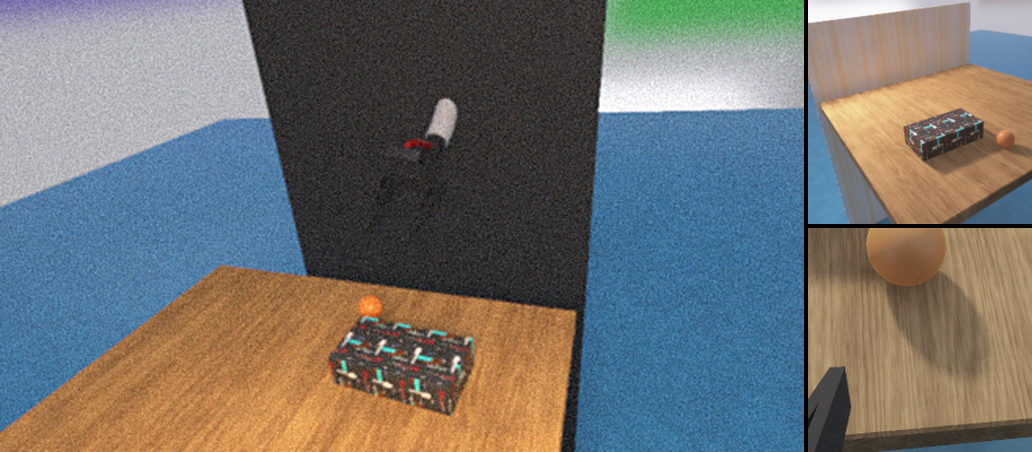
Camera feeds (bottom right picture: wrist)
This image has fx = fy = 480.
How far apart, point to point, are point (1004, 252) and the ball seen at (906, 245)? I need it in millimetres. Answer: Straight line: 78 millimetres.
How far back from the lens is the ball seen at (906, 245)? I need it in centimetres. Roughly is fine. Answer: Roughly 24 centimetres from the viewpoint.
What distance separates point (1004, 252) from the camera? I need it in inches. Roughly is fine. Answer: Looks like 11 inches.
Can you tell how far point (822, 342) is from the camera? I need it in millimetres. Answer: I'd say 254 millimetres.
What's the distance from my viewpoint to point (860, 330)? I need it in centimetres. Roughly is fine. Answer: Looks like 26 centimetres.
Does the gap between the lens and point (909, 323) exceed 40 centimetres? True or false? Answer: false
